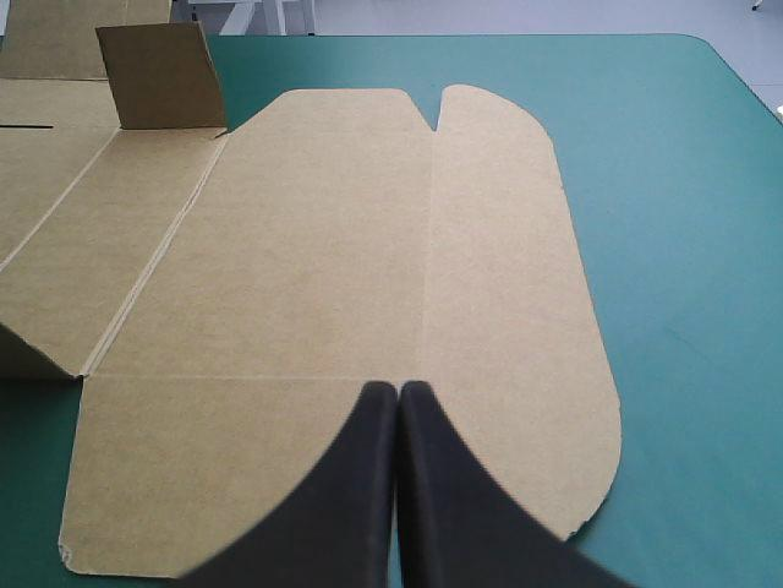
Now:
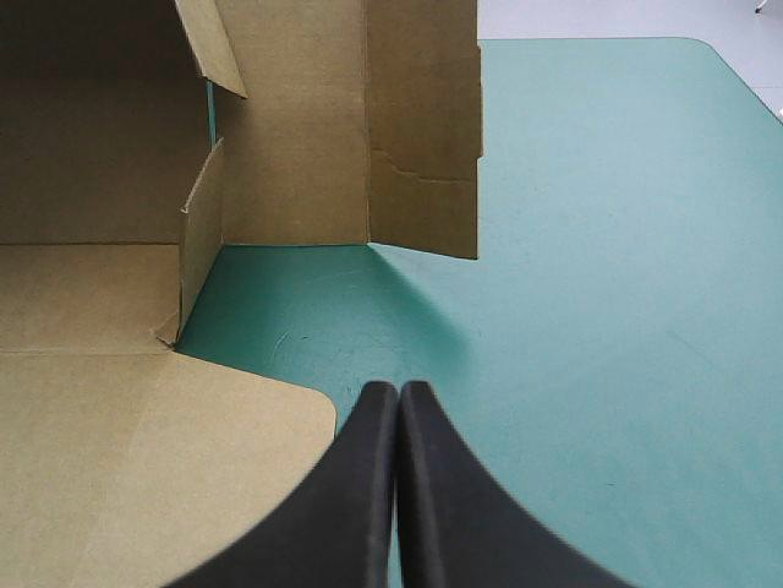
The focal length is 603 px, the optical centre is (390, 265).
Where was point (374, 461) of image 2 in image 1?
on the gripper
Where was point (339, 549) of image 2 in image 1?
on the gripper
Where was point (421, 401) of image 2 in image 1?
on the gripper
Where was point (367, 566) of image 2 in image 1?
on the gripper
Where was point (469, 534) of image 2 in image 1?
on the gripper
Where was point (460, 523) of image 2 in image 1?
on the gripper
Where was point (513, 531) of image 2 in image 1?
on the gripper
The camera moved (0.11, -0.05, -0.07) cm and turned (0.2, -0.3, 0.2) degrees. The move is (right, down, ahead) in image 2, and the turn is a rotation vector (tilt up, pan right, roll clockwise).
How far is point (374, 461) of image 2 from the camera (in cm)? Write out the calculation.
Match in image 1: it moves with the camera, so can't triangulate
Depth: about 8.8 cm
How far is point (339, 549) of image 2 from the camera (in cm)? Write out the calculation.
Match in image 1: it moves with the camera, so can't triangulate
Depth: about 6.6 cm
